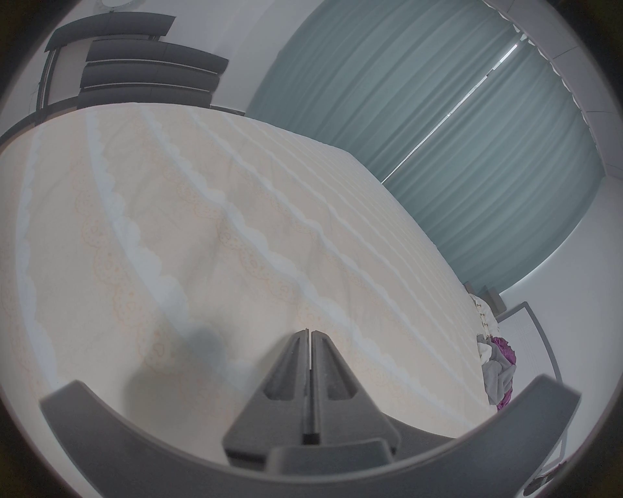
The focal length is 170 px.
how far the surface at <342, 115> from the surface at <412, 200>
0.907 m.
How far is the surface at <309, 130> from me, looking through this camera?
1.317 m.
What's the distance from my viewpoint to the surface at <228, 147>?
0.197 m.
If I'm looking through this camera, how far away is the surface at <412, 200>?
1.215 m.
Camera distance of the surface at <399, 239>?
0.420 m.
